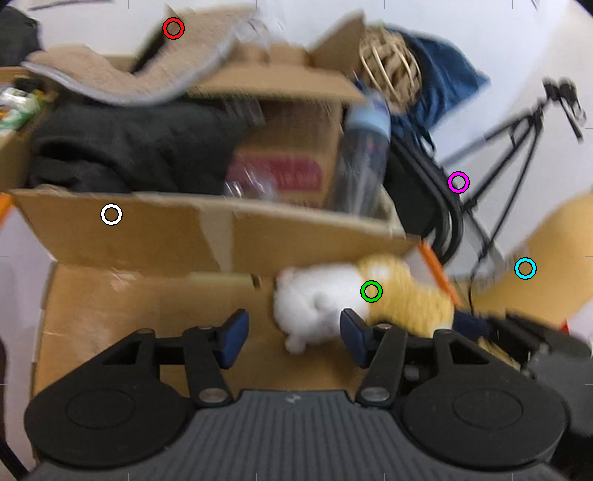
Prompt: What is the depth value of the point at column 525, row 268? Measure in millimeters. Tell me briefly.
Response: Looks like 261 millimetres.

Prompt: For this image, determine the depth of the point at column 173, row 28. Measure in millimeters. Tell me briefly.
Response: 259 millimetres or so.

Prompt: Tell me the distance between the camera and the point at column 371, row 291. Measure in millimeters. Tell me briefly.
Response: It's roughly 192 millimetres from the lens.

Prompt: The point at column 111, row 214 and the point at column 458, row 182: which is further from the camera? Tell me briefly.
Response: Probably the point at column 458, row 182.

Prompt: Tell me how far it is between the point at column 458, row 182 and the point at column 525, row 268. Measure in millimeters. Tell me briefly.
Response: approx 1018 millimetres

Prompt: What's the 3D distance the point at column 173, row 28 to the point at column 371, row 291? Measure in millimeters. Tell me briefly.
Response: 402 millimetres

